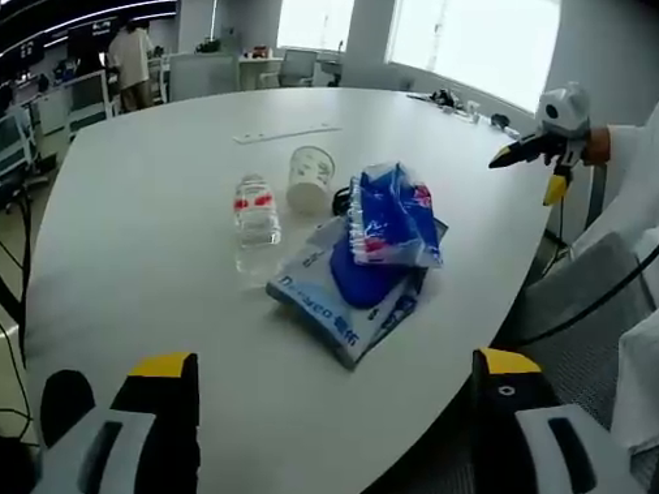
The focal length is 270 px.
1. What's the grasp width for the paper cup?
about 5.4 centimeters
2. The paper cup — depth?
about 36.6 centimeters
